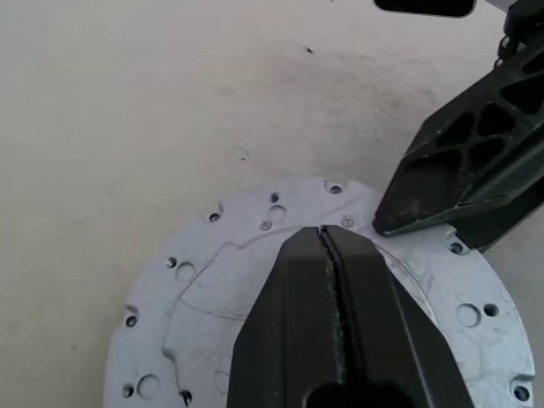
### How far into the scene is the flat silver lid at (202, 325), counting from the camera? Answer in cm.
10.5 cm

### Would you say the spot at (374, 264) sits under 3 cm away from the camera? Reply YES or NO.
NO

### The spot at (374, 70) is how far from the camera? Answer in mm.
217 mm

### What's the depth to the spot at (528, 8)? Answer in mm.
119 mm

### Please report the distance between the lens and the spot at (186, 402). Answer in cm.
9.7 cm

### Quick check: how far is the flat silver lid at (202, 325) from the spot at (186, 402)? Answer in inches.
0.7 in

